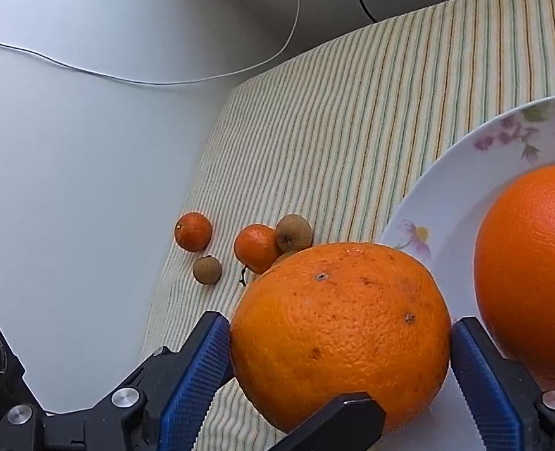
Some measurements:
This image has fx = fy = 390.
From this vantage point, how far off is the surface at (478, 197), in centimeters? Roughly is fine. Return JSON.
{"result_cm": 16}

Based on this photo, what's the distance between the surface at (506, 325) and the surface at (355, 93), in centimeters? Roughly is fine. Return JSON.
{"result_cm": 23}

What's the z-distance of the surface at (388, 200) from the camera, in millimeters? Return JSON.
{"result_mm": 223}

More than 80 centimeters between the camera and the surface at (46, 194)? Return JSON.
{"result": false}

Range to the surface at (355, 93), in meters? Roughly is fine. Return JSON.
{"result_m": 0.28}

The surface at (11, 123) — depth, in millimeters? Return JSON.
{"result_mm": 353}

